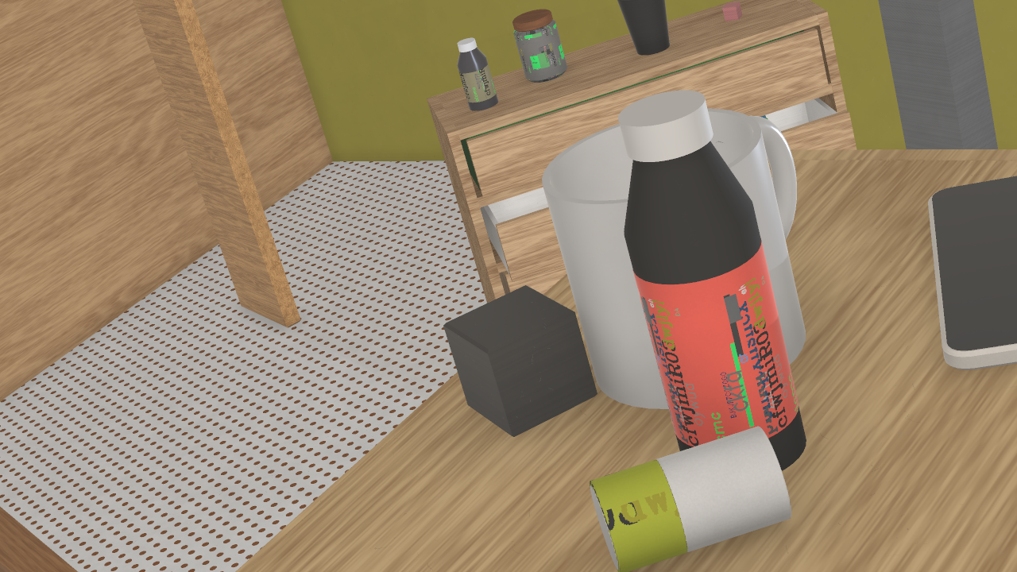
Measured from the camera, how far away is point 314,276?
14.347ft

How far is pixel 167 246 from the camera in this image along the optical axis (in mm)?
4582

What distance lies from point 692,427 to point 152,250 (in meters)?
3.98

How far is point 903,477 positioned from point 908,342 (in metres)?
0.10

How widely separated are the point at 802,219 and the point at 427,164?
4.00 m

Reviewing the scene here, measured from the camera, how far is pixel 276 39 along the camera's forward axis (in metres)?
4.86

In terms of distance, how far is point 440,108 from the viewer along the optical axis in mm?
3205

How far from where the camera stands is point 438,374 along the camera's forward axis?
3.75 m

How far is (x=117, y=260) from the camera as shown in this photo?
445.4 cm

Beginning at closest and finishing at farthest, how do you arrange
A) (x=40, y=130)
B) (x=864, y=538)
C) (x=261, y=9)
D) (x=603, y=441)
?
1. (x=864, y=538)
2. (x=603, y=441)
3. (x=40, y=130)
4. (x=261, y=9)

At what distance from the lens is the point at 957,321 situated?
2.384ft

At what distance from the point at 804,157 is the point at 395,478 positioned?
0.29m

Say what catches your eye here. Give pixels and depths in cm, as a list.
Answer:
- battery [690,499]: 63.0 cm

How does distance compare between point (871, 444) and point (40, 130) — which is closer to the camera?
point (871, 444)

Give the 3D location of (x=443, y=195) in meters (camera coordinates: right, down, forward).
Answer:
(-0.157, -0.220, 4.622)

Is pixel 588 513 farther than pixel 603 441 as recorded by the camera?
No

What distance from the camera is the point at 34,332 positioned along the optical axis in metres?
4.26

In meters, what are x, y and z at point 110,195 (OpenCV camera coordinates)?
(-0.923, -0.211, 4.431)
